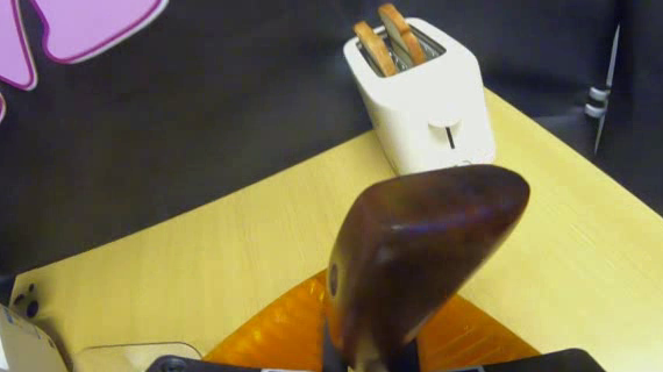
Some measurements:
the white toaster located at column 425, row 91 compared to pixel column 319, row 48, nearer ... white toaster located at column 425, row 91
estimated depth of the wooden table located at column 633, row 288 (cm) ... 26.2
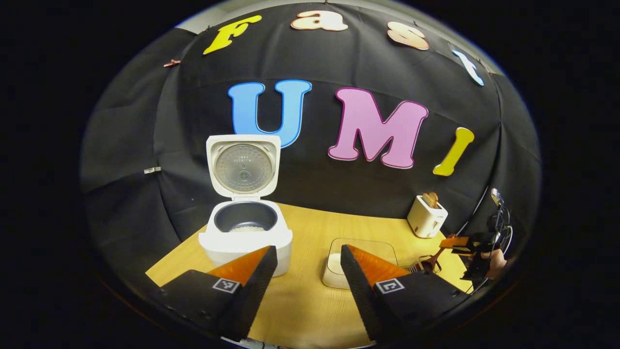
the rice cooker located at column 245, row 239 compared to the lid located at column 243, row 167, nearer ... rice cooker
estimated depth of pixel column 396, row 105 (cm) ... 42.4
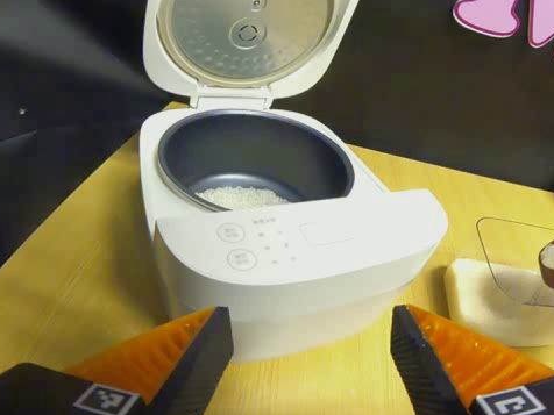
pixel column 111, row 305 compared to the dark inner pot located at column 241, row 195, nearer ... pixel column 111, row 305
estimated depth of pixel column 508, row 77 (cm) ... 51.5
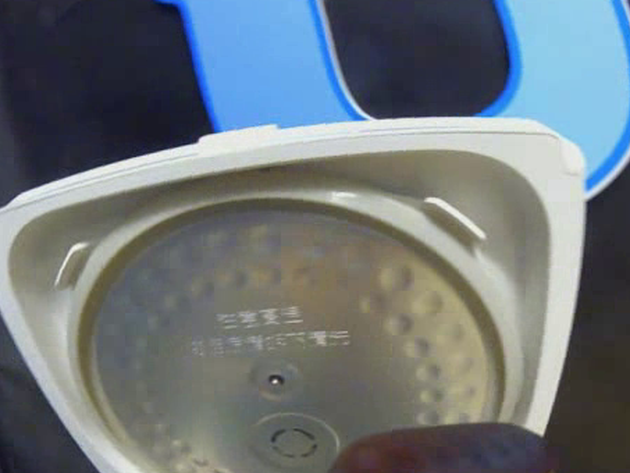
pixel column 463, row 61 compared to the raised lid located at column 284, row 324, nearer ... raised lid located at column 284, row 324
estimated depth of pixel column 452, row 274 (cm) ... 14.7
